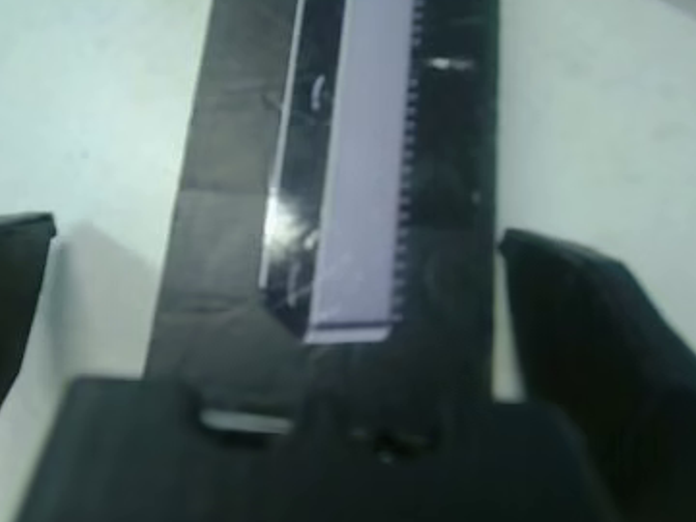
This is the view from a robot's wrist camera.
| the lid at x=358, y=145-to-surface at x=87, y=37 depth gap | 34mm |
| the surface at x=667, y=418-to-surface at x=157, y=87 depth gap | 57mm |
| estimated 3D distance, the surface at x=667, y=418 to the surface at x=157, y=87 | 117mm |
